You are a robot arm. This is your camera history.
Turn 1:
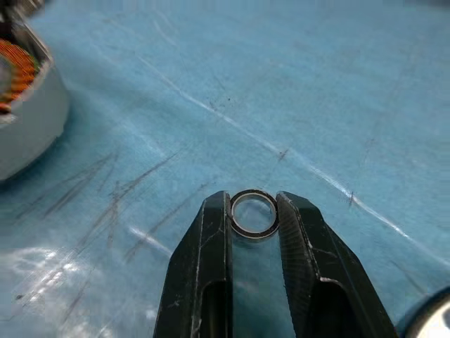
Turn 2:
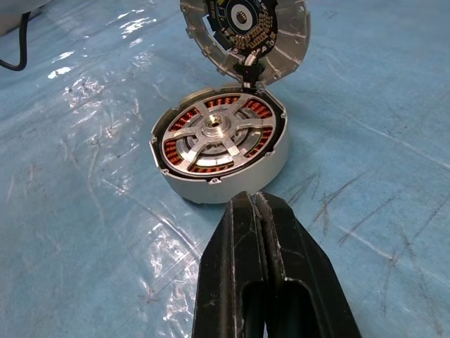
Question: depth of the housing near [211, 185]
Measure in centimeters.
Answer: 16.2 cm

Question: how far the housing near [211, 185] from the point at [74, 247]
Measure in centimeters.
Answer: 11.7 cm

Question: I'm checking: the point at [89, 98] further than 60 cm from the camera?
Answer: no

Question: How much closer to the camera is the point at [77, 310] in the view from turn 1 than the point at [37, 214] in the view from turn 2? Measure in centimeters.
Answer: 13.8 cm

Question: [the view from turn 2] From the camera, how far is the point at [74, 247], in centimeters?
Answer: 19.9 cm

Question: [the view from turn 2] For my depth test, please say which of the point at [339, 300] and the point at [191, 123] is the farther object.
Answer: the point at [191, 123]

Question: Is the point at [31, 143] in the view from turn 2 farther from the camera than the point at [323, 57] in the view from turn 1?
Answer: yes

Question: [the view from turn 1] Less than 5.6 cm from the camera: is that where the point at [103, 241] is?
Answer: no

